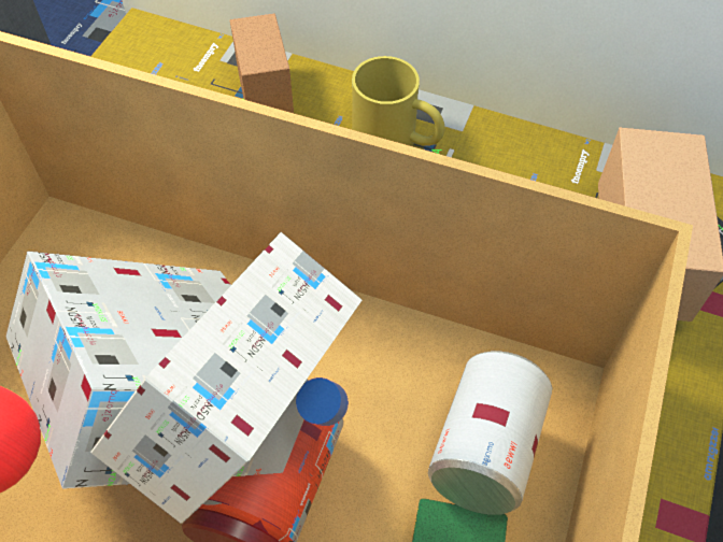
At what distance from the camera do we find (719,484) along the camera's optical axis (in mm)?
942

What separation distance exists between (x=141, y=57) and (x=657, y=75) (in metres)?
0.584

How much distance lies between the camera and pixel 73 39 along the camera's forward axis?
7.055ft

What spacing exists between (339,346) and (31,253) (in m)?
0.280

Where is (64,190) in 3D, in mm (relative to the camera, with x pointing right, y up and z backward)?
(-300, 81, -846)

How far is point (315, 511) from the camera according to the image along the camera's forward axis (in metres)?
0.686

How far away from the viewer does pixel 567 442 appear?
2.356 ft

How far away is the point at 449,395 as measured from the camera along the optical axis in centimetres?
74.3

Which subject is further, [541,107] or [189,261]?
[541,107]

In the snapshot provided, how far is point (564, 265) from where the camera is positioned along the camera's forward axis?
0.654 metres

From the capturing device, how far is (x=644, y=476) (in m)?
0.478

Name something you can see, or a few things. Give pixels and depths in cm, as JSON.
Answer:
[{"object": "box", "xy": [227, 380], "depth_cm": 45.8}, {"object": "cylinder", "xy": [322, 401], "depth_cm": 56.4}, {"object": "mug", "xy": [392, 115], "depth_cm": 84.1}]

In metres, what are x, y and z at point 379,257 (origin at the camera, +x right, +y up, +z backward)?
(0.016, 0.012, -0.740)

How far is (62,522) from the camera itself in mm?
683

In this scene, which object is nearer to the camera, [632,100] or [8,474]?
[8,474]

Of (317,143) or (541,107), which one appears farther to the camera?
(541,107)

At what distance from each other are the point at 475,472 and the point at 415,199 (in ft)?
0.705

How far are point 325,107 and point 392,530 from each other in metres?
0.484
